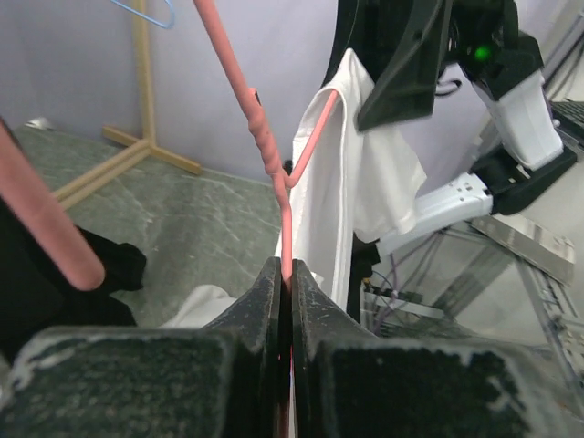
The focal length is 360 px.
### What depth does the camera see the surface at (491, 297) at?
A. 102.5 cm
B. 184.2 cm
A

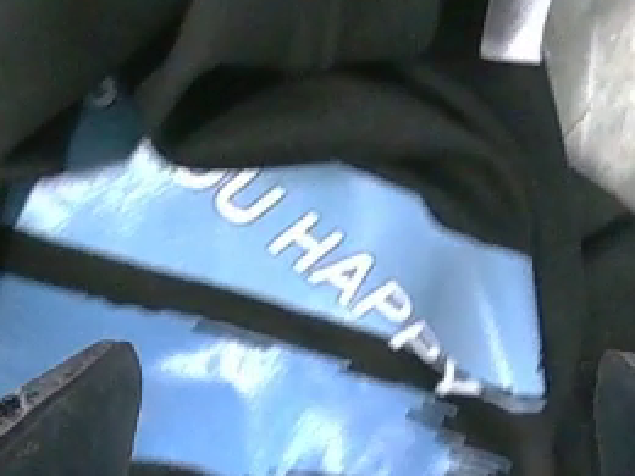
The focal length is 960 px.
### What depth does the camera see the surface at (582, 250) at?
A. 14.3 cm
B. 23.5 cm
B

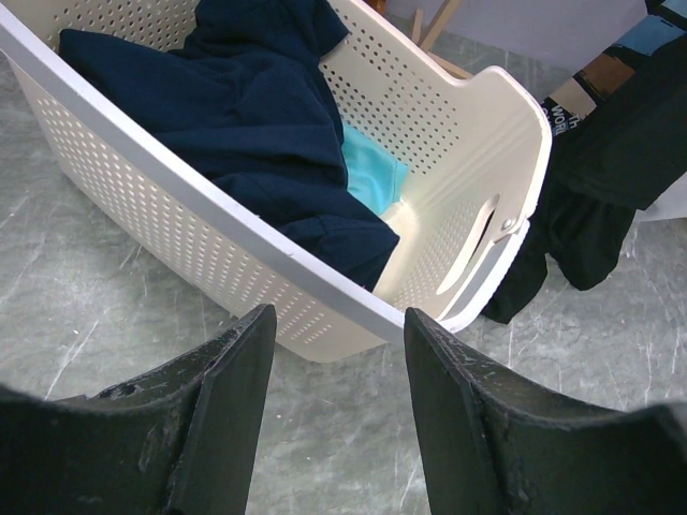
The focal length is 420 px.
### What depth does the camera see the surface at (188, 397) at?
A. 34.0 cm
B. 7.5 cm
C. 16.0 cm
B

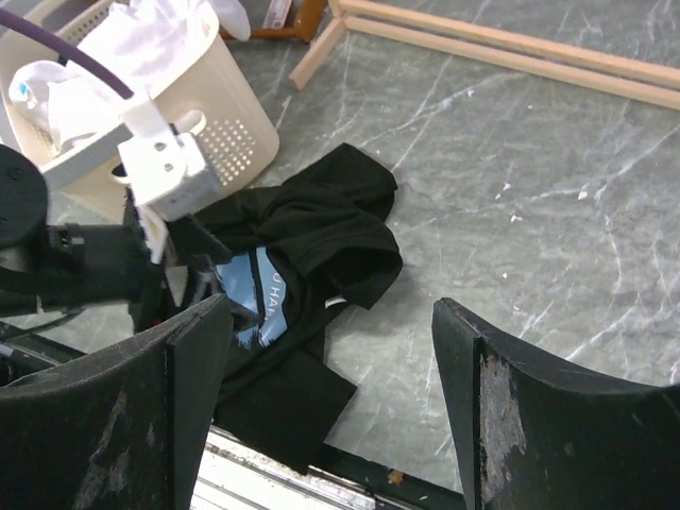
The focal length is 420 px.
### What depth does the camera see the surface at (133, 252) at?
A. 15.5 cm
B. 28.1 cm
B

